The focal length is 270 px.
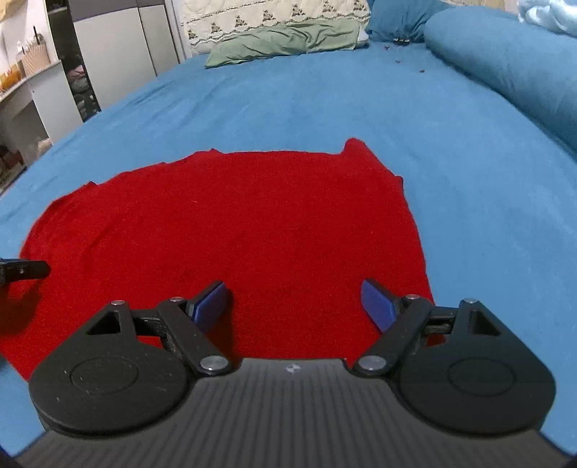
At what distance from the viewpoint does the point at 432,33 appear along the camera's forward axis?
0.62 metres

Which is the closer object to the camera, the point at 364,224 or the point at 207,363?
the point at 207,363

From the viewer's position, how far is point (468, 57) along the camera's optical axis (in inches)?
17.19

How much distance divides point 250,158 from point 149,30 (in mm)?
1533

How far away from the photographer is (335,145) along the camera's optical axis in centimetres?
26.7

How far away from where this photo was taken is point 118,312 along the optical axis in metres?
0.08

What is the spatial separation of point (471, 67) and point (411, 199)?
56.9 cm

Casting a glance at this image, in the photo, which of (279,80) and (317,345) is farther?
(279,80)

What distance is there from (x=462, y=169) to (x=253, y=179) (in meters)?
0.19

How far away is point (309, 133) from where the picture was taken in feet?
0.98

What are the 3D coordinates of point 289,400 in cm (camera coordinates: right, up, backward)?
(-0.1, -3.5, -4.8)

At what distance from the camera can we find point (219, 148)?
305mm

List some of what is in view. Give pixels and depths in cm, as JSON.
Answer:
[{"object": "cabinet", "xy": [108, 54], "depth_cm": 82.9}]

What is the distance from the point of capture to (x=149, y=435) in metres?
0.04

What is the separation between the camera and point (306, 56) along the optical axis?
2.558ft

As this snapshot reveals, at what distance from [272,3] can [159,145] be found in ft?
3.65

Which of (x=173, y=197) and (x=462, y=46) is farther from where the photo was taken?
(x=462, y=46)

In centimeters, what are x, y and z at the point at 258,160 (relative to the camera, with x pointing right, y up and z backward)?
(-3.0, 6.1, -22.3)
